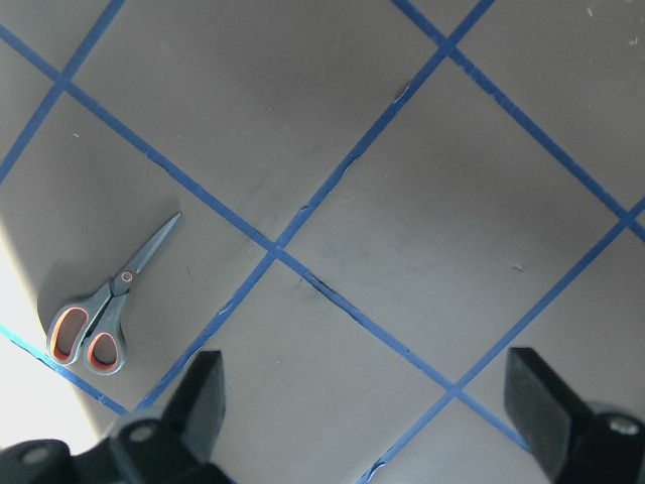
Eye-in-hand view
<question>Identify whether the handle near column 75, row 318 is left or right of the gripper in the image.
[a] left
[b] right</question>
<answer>a</answer>
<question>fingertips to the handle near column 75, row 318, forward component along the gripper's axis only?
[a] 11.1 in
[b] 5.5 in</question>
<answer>a</answer>
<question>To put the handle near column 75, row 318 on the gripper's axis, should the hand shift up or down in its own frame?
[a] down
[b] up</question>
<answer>a</answer>
